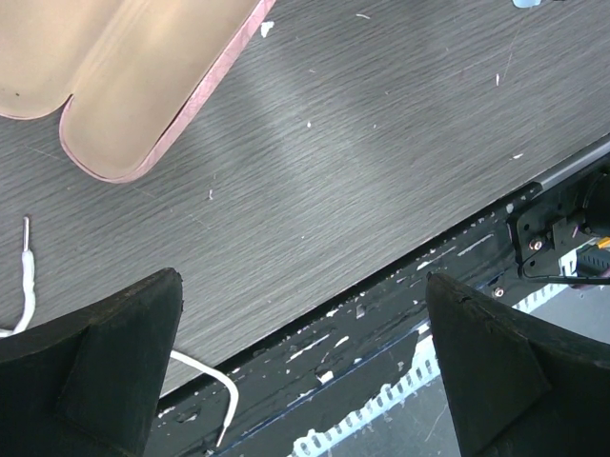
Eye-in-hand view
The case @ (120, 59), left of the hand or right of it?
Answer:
To bring the tool in line with the case @ (120, 59), nudge it left.
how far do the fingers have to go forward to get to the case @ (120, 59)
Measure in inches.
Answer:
Along the gripper's pointing direction, the case @ (120, 59) lies ahead of the fingertips by 4.8 inches.
